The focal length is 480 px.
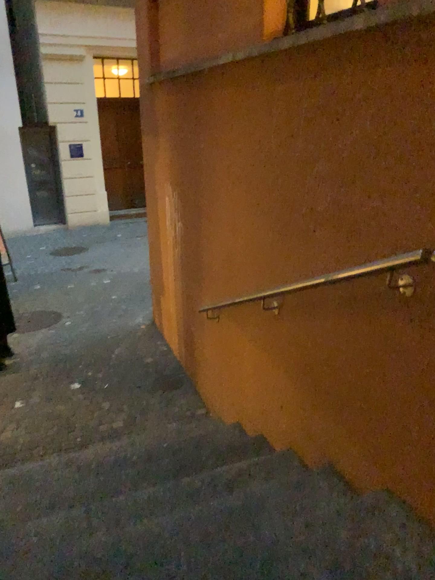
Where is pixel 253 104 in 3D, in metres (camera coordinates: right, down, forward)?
(0.18, -0.88, 2.36)

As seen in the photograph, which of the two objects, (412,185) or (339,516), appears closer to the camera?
(412,185)

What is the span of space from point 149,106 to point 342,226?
10.2 ft

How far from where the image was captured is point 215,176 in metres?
2.98

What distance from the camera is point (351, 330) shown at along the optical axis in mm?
1815

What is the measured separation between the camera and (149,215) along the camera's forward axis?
4.68m

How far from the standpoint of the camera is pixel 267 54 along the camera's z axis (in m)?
2.17

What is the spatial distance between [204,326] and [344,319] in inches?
71.1

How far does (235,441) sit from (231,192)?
4.84 feet

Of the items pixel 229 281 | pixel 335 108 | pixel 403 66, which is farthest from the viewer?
pixel 229 281

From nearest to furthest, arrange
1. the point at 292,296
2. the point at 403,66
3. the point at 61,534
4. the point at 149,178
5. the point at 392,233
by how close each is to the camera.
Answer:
the point at 403,66 < the point at 392,233 < the point at 61,534 < the point at 292,296 < the point at 149,178

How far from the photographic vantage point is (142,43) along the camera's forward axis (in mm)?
4387

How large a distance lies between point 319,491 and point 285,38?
1.78 m

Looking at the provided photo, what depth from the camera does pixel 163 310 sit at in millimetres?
4871

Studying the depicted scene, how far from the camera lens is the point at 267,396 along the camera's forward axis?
2.63m

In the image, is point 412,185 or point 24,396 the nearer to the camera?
point 412,185

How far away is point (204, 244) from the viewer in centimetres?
334

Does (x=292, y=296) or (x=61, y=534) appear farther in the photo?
(x=292, y=296)

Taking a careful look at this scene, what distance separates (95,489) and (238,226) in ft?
5.17

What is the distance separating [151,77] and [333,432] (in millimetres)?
3427

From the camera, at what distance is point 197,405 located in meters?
3.84

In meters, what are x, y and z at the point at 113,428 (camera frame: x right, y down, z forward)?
(-0.77, 1.08, 3.58)

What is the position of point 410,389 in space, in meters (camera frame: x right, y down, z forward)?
(0.63, 0.34, 1.55)
